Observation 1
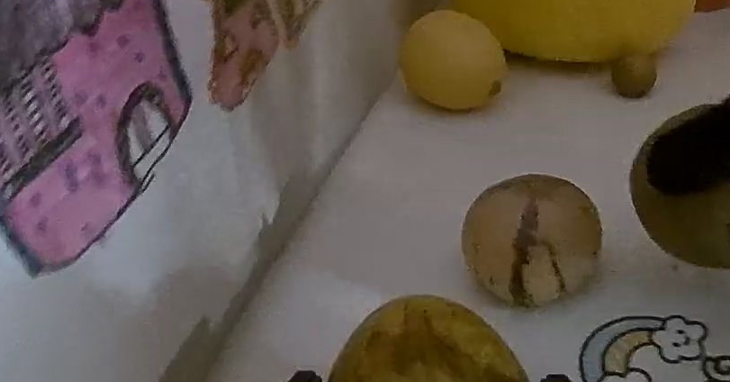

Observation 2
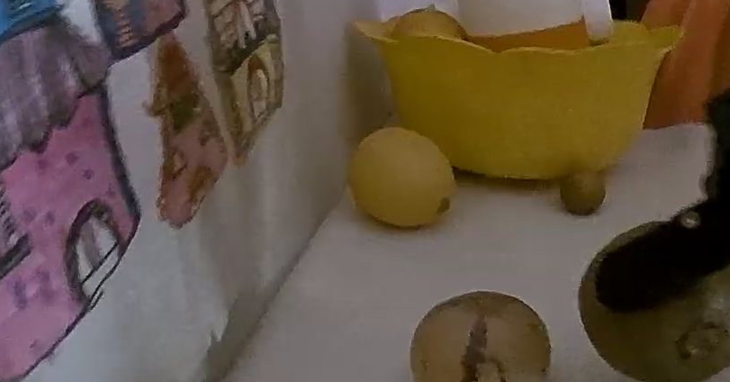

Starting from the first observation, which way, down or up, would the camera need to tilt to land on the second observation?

up

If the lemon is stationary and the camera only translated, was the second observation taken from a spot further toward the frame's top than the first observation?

yes

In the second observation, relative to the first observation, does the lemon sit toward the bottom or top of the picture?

bottom

